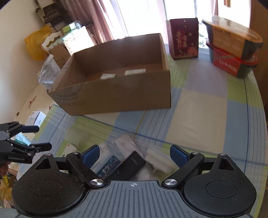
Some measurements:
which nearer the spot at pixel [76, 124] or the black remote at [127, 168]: the black remote at [127, 168]
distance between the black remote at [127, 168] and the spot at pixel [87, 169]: 191 millimeters
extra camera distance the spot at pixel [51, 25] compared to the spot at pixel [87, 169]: 1009 millimeters
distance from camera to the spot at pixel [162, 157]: 208 millimeters
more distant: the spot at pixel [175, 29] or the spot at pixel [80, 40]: the spot at pixel [80, 40]
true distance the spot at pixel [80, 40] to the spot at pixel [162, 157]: 1353 millimeters
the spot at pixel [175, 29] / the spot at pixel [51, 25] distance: 1742 millimeters
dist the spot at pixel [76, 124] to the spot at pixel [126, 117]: 172 millimeters
